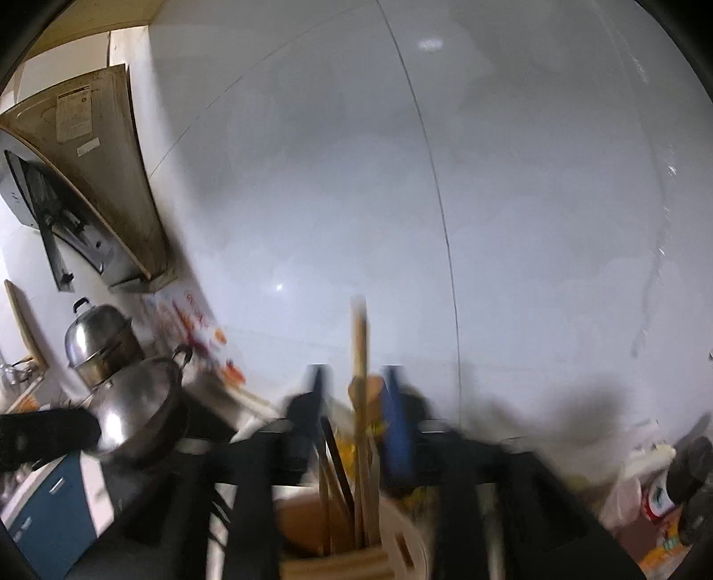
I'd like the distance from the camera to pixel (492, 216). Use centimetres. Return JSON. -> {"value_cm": 14.9}
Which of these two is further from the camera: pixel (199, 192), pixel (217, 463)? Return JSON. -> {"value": "pixel (199, 192)"}
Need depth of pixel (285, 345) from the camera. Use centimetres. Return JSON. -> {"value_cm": 34.5}
